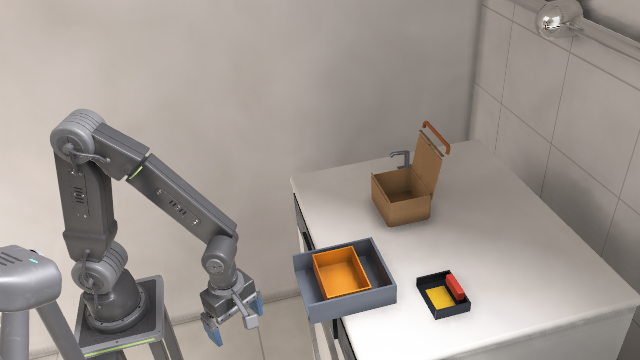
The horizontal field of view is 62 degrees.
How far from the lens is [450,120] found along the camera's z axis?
212.8cm

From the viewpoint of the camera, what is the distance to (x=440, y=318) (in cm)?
112.1

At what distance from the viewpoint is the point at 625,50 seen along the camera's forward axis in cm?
120.9

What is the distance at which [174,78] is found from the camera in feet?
5.763

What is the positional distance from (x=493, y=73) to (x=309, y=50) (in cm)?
66.8

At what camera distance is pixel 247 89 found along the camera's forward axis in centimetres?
184.1

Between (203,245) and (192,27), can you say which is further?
(203,245)

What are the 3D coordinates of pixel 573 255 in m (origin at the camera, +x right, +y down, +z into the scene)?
(0.596, 0.178, 1.247)

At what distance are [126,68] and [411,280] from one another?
44.35 inches

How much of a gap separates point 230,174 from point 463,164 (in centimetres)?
87.6

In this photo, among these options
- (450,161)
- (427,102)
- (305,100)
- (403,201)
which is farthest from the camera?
(427,102)

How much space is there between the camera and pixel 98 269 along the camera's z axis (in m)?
1.060

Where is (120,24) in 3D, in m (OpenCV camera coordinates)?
(-0.611, -0.476, 1.624)

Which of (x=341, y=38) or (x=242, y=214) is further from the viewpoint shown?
(x=242, y=214)

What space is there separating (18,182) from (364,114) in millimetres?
1245

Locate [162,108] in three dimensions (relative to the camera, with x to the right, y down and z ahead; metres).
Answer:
(-0.535, -0.243, 1.802)

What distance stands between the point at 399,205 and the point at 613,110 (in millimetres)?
607

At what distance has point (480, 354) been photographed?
1.091 meters

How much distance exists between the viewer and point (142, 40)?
1.666 m

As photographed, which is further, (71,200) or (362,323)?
(362,323)

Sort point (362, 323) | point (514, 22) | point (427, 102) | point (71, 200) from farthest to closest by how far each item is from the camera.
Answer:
point (427, 102) → point (514, 22) → point (362, 323) → point (71, 200)

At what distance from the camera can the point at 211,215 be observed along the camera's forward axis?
0.984 meters

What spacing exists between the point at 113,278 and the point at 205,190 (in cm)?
95.0
